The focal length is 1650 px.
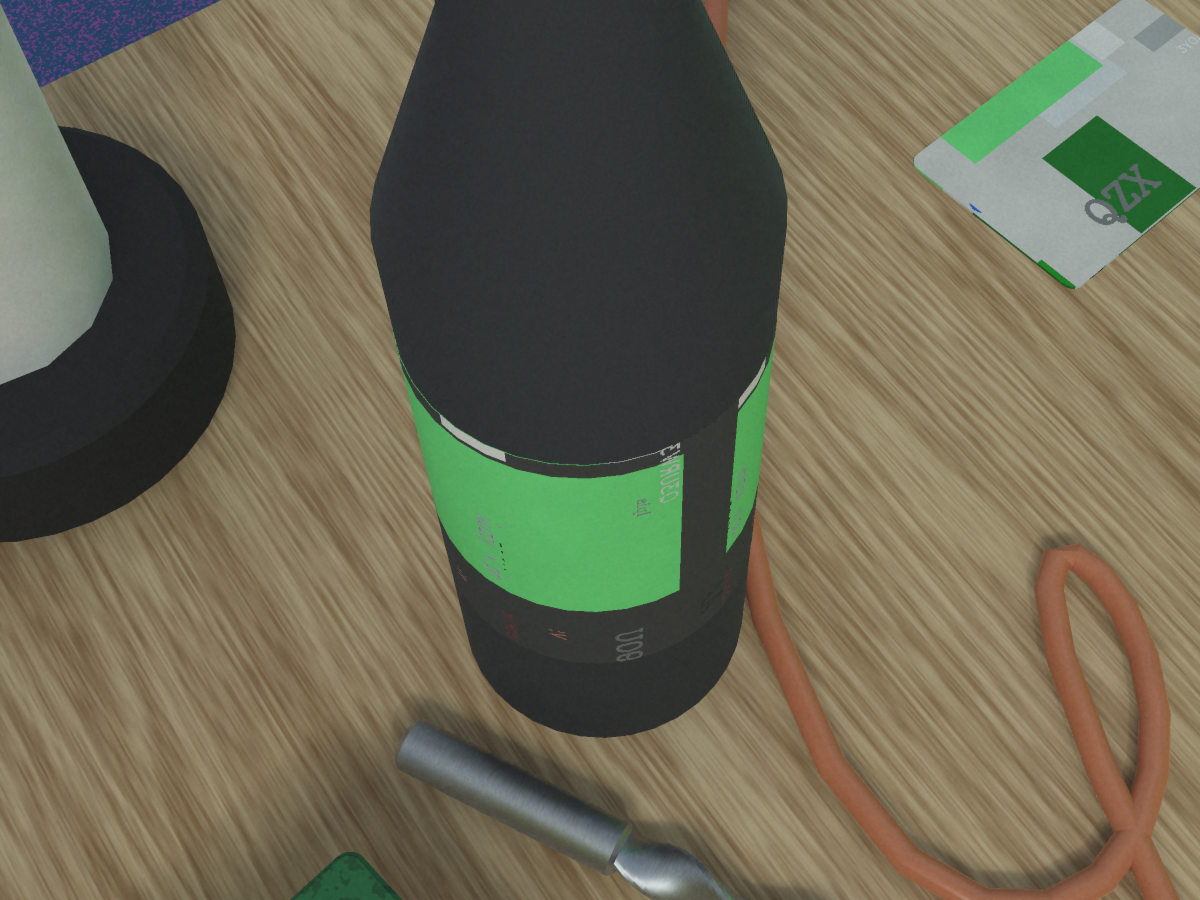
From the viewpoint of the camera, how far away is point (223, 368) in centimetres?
37.9

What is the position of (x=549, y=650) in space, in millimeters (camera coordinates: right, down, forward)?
(-9, 37, 305)

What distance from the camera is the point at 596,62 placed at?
0.624 ft

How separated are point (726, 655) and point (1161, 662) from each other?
9.2 centimetres

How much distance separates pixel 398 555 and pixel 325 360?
0.06 metres

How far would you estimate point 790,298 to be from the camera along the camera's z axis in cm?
39.5

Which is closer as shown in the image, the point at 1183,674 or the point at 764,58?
the point at 1183,674

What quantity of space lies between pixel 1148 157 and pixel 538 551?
0.22 meters

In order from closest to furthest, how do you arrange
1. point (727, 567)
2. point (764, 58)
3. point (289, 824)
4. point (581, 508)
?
1. point (581, 508)
2. point (727, 567)
3. point (289, 824)
4. point (764, 58)

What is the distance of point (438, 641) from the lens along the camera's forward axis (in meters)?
0.35

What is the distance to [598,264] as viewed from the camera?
0.21 meters

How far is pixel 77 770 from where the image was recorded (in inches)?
13.43

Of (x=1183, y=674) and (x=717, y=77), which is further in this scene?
(x=1183, y=674)

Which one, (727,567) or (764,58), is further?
(764,58)

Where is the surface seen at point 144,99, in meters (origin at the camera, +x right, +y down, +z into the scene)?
(-0.119, -0.092, 0.432)

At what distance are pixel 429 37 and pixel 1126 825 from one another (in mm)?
212

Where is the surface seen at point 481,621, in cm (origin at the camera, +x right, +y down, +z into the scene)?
(-2.3, 3.3, 31.5)

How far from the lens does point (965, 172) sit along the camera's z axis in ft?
1.35

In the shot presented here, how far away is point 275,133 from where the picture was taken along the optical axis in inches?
16.75

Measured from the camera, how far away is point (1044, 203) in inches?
15.99

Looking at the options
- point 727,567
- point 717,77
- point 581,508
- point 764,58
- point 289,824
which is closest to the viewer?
point 717,77

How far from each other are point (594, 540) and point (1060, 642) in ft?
0.42

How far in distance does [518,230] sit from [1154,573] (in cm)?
20.5
